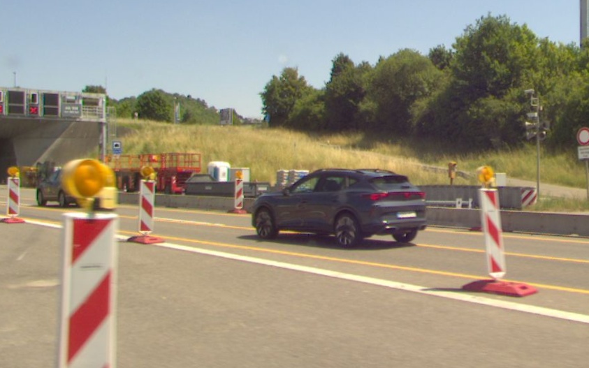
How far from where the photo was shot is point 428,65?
7019cm

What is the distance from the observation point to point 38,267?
37.6 feet

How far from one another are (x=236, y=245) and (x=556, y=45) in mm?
55662

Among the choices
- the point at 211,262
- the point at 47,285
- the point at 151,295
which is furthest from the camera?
the point at 211,262

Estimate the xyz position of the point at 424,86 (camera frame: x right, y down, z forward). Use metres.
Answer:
(13.11, -9.48, 68.21)

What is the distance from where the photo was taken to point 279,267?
1079 cm

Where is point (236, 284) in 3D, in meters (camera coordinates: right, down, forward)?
(-0.71, 1.25, 9.31)

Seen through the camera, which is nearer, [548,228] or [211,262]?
[211,262]

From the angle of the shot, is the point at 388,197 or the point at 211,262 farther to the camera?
the point at 388,197

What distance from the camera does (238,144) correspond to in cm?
6386

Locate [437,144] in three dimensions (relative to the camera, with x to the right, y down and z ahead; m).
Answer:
(12.87, -3.35, 60.75)

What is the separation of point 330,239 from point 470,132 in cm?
4317

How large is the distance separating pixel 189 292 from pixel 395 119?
6455 cm

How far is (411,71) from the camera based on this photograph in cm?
6922

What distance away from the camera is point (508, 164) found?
47.7 meters

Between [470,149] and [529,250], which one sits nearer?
[529,250]

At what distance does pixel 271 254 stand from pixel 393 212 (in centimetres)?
226

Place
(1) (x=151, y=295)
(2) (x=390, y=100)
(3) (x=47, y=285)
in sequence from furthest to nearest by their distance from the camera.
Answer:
(2) (x=390, y=100) > (3) (x=47, y=285) > (1) (x=151, y=295)

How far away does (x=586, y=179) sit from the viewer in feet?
127

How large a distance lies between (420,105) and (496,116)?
13.0 meters

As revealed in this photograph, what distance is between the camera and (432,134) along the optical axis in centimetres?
6344

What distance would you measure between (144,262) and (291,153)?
4644 cm

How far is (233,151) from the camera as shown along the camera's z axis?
6304cm
